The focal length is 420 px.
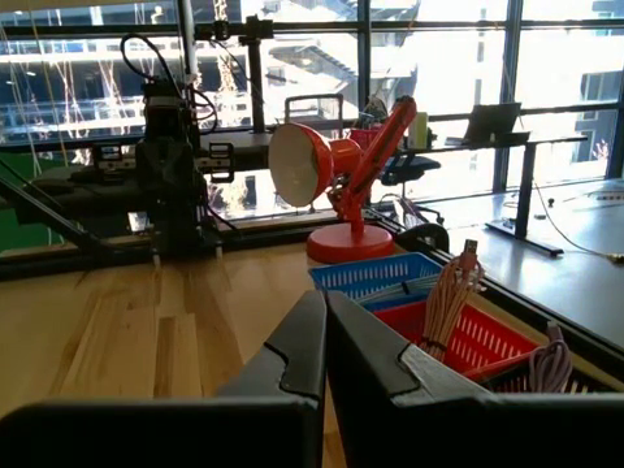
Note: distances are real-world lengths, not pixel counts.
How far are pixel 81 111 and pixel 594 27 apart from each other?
4917mm

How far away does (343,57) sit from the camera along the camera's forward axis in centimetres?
379.9

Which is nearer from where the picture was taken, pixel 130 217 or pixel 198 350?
pixel 198 350

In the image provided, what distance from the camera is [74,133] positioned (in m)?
3.172

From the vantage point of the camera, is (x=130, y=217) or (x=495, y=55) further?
(x=495, y=55)

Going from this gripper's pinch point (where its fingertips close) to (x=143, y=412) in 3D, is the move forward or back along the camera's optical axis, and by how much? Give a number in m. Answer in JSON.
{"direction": "back", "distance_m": 0.076}

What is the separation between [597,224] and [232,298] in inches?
148.03

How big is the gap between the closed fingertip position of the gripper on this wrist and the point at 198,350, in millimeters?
386

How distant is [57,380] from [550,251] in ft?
10.365

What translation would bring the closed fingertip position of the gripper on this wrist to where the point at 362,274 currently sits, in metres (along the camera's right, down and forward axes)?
(0.058, 0.033, 0.427)

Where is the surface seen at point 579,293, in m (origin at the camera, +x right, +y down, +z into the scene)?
(1.438, 0.320, 2.349)

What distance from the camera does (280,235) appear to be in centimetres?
79.2

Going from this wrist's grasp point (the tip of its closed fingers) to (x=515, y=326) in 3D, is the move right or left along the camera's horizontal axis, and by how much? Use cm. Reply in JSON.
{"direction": "right", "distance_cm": 22.2}

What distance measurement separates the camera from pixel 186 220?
72.8 cm

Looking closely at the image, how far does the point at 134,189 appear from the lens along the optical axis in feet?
3.372

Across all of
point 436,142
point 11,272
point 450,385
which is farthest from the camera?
point 436,142

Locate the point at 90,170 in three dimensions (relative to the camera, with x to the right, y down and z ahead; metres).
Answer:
(-0.609, -0.173, 1.124)

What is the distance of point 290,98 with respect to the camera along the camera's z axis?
11.050ft

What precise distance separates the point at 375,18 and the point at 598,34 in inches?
94.61

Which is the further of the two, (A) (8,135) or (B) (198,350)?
(A) (8,135)

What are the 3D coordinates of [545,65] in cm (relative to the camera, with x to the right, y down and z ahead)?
(234.5, -169.8, 436.9)

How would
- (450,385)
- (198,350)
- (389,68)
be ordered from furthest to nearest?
(389,68)
(198,350)
(450,385)

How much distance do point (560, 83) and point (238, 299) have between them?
16.330 feet

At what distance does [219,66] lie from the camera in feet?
10.521

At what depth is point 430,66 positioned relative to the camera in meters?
4.083

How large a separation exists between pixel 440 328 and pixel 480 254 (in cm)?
284.9

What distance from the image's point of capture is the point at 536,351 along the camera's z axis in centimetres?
33.1
